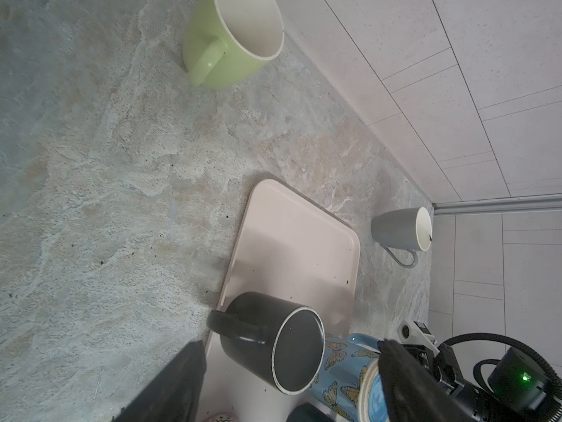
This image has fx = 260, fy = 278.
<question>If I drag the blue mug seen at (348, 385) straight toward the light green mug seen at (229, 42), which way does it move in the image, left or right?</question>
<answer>left</answer>
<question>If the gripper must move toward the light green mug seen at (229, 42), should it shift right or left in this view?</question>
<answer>left</answer>
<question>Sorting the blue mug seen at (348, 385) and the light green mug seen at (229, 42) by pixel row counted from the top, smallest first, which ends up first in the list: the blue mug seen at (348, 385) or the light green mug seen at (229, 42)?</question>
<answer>the light green mug</answer>
